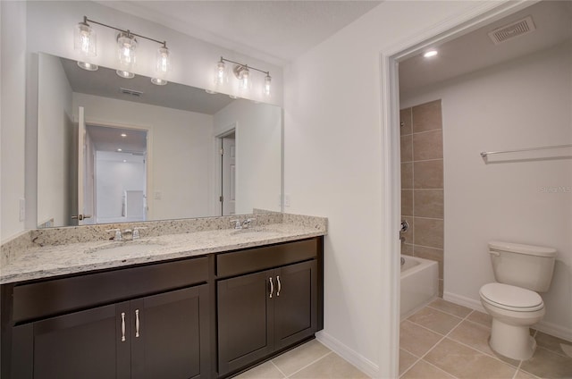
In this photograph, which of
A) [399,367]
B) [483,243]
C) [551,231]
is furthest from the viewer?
[483,243]

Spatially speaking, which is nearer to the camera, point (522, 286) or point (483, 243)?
point (522, 286)

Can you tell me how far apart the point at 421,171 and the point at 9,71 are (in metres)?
3.38

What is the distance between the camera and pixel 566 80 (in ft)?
6.46

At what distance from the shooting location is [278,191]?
2355mm

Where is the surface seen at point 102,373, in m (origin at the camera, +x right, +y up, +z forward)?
(-0.86, -0.86, 1.15)

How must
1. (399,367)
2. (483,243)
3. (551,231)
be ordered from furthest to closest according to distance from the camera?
(483,243)
(551,231)
(399,367)

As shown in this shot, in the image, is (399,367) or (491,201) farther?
(491,201)

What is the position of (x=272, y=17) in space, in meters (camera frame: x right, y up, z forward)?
(-0.10, 1.18, 1.68)

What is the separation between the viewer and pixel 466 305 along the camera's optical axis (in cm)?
251

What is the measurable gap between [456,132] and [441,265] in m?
1.44

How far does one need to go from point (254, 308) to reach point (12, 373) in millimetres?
1082

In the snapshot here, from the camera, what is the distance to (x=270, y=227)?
2188mm

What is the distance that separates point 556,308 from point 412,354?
1.34 m

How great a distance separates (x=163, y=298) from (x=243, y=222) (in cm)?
97

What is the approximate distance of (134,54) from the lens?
1.63 meters

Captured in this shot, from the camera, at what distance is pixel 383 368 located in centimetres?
152

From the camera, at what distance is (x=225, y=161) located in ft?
7.32

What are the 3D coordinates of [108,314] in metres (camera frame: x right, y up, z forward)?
(-0.84, -0.59, 1.16)

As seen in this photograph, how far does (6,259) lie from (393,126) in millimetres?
2078

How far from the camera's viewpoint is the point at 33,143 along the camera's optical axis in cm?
138

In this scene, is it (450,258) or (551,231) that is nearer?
(551,231)

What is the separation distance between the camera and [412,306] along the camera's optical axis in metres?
2.41
